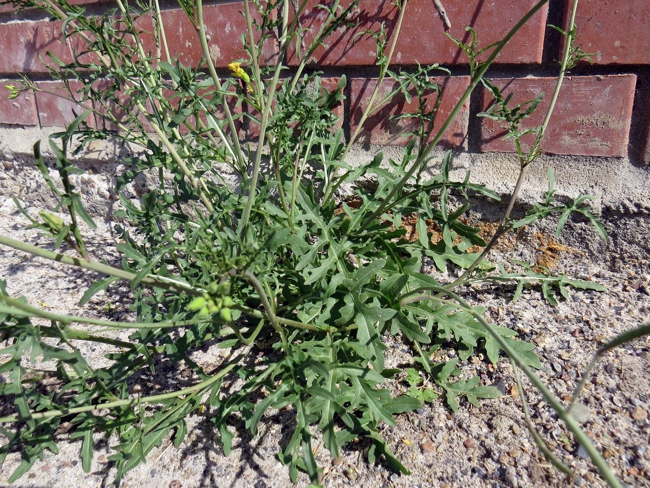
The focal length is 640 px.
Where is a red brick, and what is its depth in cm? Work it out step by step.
Pixel: (572, 115)
Edge pixels: (482, 119), (630, 113)
Size in the image = sqrt((630 - 482)**2 + (119 - 113)**2) = 148 px
Real size ~ 12.3 cm
Distance = focal length * real size / size in the image = 640 * 12.3 / 148 = 53.2 cm
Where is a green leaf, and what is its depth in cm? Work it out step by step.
Pixel: (87, 450)
Edge pixels: (85, 472), (88, 426)
Size in the image = sqrt((88 - 85)**2 + (472 - 426)**2) = 46 px
Real size ~ 3.2 cm
Distance = focal length * real size / size in the image = 640 * 3.2 / 46 = 44.5 cm
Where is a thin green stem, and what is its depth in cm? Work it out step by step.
Pixel: (535, 432)
Edge pixels: (510, 361), (567, 475)
Size in the image = sqrt((567 - 510)**2 + (475 - 361)**2) = 127 px
Real size ~ 6.3 cm
Distance = focal length * real size / size in the image = 640 * 6.3 / 127 = 31.7 cm
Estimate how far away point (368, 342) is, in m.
0.444
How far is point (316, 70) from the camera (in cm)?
60.6
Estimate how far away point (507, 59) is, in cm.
53.7
